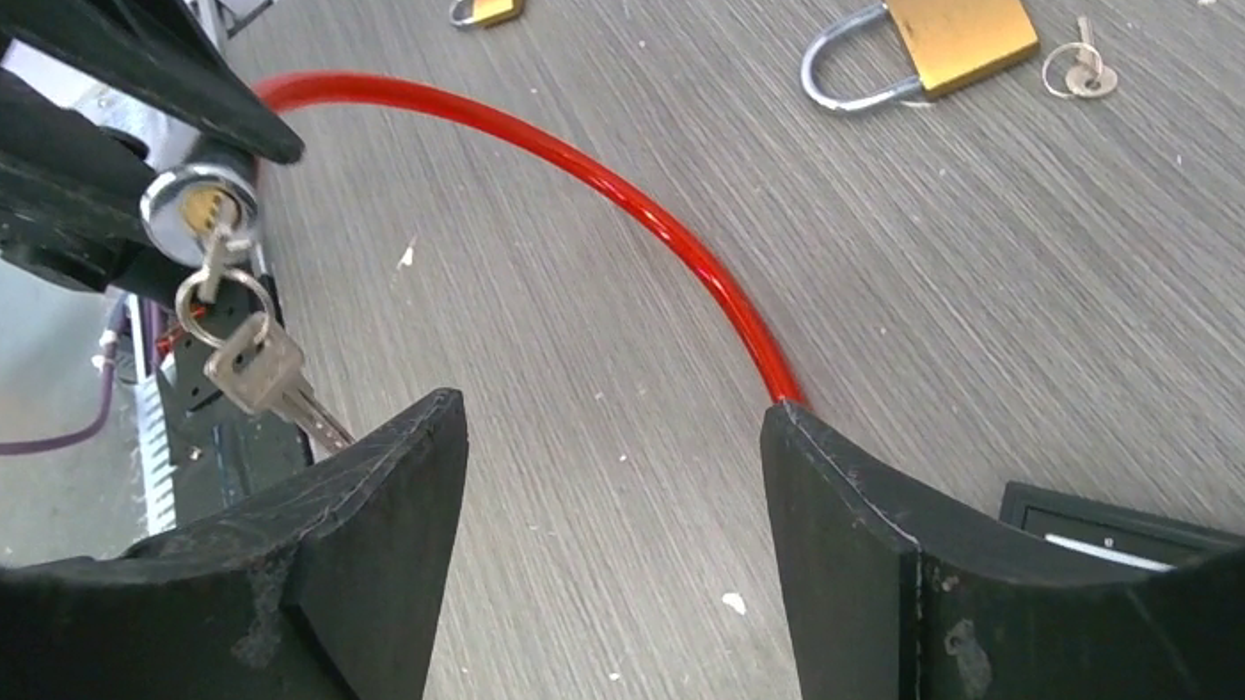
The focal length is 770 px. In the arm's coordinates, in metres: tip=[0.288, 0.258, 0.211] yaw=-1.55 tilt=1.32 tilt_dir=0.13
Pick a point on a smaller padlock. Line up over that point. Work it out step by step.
Smaller padlock: pixel (489, 4)
Spot straight below the gripper: (807, 548)
Gap right in the image ≈ -0.172 m
Gap up in the image ≈ 0.350 m
Image right, in the arm's axes = (cos(yaw), sin(yaw)) = (cos(-1.55), sin(-1.55)) = (0.021, -1.000)
Image up, in the arm's axes = (-sin(yaw), cos(yaw)) = (1.000, 0.021)
Move = gap right * image right + gap up * image up = -0.172 * (0.021, -1.000) + 0.350 * (1.000, 0.021) = (0.346, 0.179) m
New position = tip + move = (0.288, 0.258) + (0.346, 0.179) = (0.634, 0.437) m
Distance to move = sqrt(0.346^2 + 0.179^2) = 0.390 m
Lined up already (within 0.02 m)? 0.390 >= 0.02, so no
